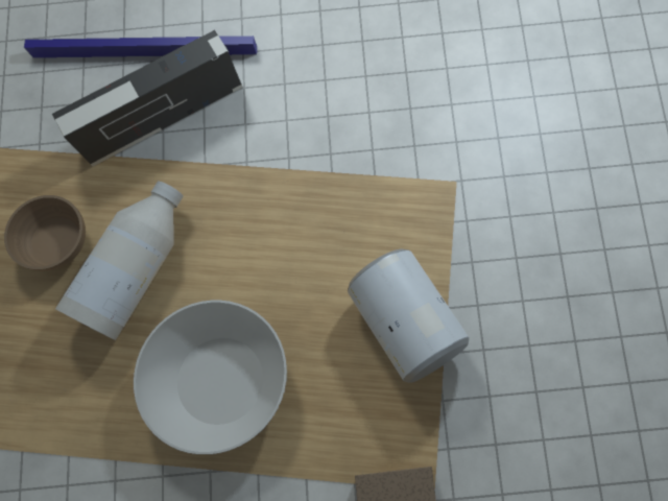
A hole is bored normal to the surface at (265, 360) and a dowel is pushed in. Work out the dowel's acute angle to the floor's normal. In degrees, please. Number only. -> 40
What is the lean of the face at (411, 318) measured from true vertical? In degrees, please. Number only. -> 86
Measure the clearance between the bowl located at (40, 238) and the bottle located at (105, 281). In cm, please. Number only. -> 2.0
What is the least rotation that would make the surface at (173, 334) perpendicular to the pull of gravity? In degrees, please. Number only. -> 54
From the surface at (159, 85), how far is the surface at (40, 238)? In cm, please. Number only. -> 20.7
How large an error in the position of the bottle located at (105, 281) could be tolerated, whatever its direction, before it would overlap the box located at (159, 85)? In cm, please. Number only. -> 7.3
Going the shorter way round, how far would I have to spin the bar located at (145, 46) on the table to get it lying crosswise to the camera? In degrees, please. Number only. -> 1
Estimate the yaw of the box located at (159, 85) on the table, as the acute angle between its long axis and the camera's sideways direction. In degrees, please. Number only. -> 30
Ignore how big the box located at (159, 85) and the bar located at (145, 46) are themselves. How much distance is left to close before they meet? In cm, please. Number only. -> 1.6
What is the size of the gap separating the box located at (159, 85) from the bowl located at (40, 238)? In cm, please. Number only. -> 5.0
